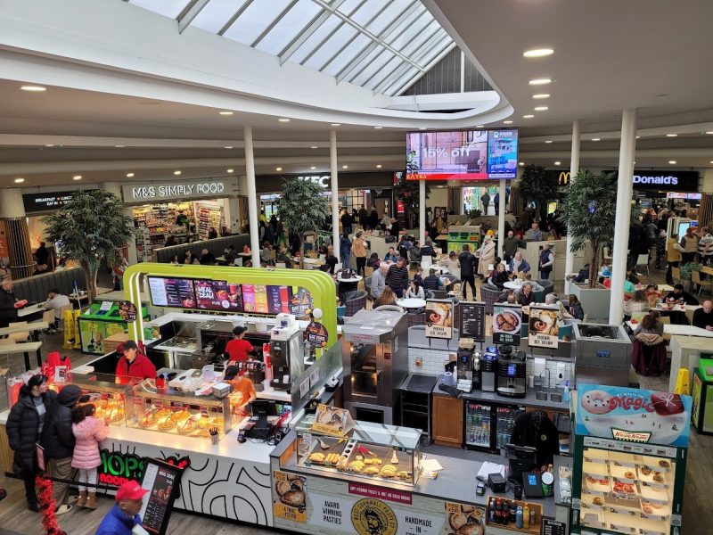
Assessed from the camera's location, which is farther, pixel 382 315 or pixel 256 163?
pixel 256 163

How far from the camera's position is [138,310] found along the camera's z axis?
9102 mm

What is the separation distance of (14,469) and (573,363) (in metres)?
6.75

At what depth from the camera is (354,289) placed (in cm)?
1455

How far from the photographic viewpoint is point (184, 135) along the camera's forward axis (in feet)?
47.2

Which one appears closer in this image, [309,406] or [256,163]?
[309,406]

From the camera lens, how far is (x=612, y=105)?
9844 mm

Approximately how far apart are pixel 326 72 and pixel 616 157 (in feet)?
43.8

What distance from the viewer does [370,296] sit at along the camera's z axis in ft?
45.8

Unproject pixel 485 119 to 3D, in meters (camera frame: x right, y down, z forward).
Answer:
(3.36, -3.87, 14.72)

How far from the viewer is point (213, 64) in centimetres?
829

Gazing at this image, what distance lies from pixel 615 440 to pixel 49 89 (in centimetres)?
688

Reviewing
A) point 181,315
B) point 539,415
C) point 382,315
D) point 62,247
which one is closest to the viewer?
point 539,415

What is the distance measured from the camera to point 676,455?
4.74m

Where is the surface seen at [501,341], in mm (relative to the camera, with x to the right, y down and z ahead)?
(1914, 971, 7449)

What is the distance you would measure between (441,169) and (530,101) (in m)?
7.61

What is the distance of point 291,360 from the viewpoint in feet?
23.7

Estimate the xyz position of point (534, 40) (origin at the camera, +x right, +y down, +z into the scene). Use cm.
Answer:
(157, -201, 498)

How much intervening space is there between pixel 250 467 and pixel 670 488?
3.93m

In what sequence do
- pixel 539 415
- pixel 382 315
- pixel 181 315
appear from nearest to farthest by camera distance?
pixel 539 415 → pixel 382 315 → pixel 181 315

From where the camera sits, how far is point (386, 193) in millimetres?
28891

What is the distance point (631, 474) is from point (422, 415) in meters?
2.90

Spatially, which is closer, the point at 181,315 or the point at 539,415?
the point at 539,415
